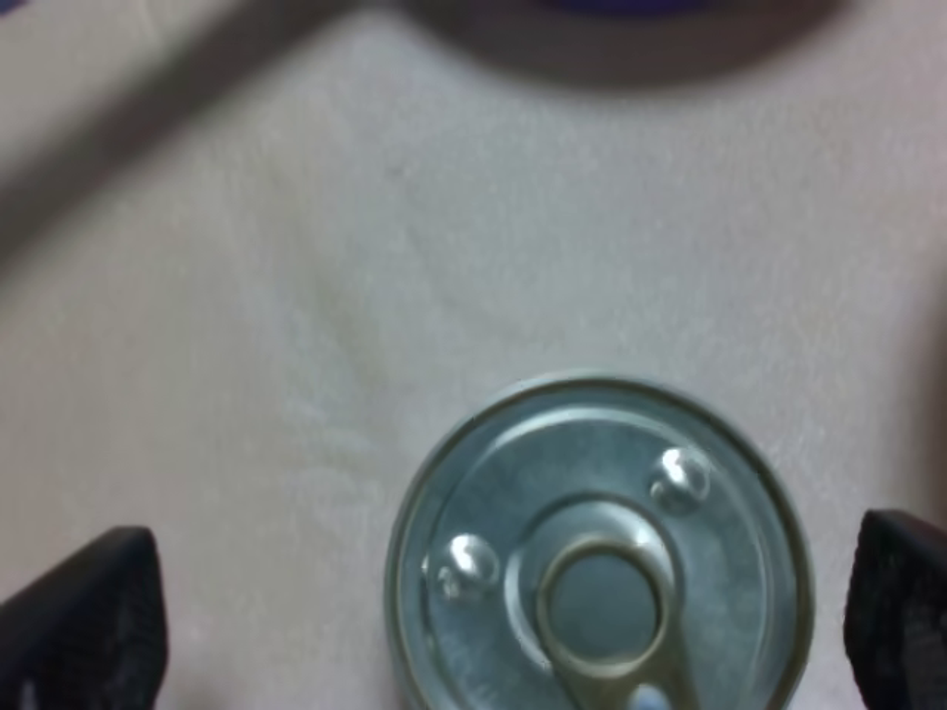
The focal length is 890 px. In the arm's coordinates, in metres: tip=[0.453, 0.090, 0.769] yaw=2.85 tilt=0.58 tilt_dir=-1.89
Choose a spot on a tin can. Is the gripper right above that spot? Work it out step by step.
Tin can: pixel (600, 549)
Going straight down, the gripper lands at: (499, 582)
Offset right in the picture: about 0.016 m
Offset up in the picture: about 0.006 m
Picture right, in the arm's axes = (cos(yaw), sin(yaw)) = (cos(2.85), sin(2.85)) = (-0.958, 0.287)
Picture up, in the arm's axes = (-sin(yaw), cos(yaw)) = (-0.287, -0.958)
Move = offset right * picture right + offset up * picture up = 0.016 * (-0.958, 0.287) + 0.006 * (-0.287, -0.958) = (-0.017, -0.001) m
Goal = tip + move = (0.453, 0.090) + (-0.017, -0.001) = (0.436, 0.089) m
Distance to move = sqrt((-0.017)^2 + (-0.001)^2) = 0.017 m
Lined up (within 0.02 m)? 0.017 < 0.02, so yes
